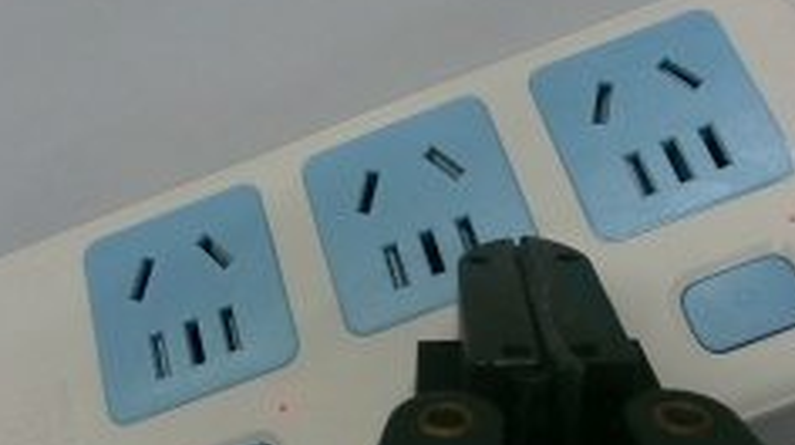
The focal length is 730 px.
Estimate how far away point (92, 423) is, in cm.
11.9
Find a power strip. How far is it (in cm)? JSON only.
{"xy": [173, 355], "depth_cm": 12.0}
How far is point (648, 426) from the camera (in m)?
0.069
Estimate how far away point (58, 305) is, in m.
0.127
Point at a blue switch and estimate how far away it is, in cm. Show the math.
Position in the image: (742, 305)
Edges: (733, 267), (760, 340)
Apparent size = √((760 - 733)² + (340 - 267)²) = 78 px
Real size ≈ 1.1 cm
Distance from the camera = focal length × real size / apparent size = 730 × 1.1 / 78 = 10.3 cm
